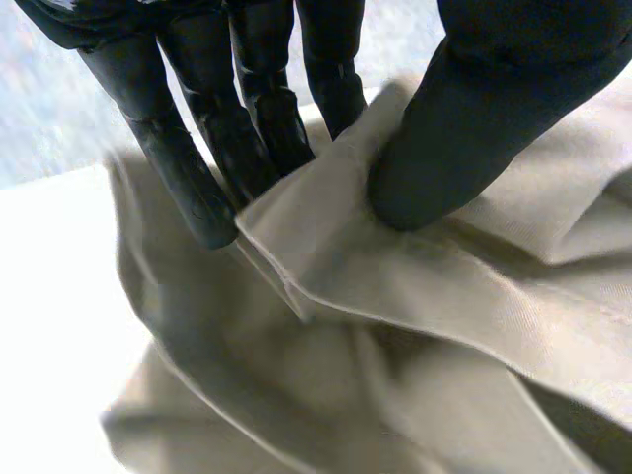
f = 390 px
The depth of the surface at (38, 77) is 553 mm.
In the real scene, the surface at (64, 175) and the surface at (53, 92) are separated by 121 mm, point to point.
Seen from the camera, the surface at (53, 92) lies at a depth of 567 mm.
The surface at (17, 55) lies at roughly 535 mm from the camera.
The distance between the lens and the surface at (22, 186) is 573 mm.
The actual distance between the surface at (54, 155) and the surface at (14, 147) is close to 51 mm.
